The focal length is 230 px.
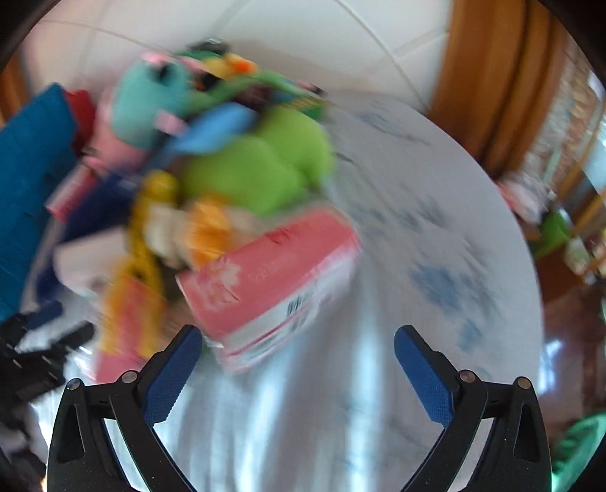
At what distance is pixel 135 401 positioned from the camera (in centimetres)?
5.0

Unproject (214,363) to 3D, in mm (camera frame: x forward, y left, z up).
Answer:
(198, 82, -102)

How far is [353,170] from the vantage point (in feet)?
1.114

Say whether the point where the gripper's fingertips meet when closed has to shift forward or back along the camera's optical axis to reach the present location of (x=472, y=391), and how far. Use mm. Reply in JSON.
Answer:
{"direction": "back", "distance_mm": 76}

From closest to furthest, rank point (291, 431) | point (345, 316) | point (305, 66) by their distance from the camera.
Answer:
point (291, 431) < point (345, 316) < point (305, 66)

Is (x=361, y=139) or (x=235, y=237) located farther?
(x=361, y=139)

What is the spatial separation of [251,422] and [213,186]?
0.224m

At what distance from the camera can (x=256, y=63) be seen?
0.475m

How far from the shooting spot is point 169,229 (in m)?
0.184

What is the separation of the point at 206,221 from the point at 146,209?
0.266 feet

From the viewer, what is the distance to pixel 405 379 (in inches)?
7.34

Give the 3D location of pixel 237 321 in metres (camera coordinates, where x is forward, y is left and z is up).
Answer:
(0.116, 0.033, -0.034)

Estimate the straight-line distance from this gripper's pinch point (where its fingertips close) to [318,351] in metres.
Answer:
0.092

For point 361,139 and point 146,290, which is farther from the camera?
point 361,139

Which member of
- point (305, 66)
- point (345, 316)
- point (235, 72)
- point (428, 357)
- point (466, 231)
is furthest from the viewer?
point (305, 66)

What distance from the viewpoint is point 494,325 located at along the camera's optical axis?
0.205m

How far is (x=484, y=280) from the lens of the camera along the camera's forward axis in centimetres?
23.7

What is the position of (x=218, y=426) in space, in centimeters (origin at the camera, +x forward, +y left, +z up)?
(16.4, 7.5, -15.7)

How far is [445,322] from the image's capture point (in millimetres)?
214

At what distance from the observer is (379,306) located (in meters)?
0.226

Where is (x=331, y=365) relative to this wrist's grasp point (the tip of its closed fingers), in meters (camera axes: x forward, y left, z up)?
(0.068, -0.028, -0.063)

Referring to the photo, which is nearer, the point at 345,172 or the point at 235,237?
the point at 235,237

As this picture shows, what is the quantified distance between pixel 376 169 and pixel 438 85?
46.2 centimetres

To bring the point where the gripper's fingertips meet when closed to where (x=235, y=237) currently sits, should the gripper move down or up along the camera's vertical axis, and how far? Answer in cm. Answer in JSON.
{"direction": "up", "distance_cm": 5.2}

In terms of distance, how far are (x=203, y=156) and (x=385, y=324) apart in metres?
0.251

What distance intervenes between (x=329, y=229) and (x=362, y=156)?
26.7cm

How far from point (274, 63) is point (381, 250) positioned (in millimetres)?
596
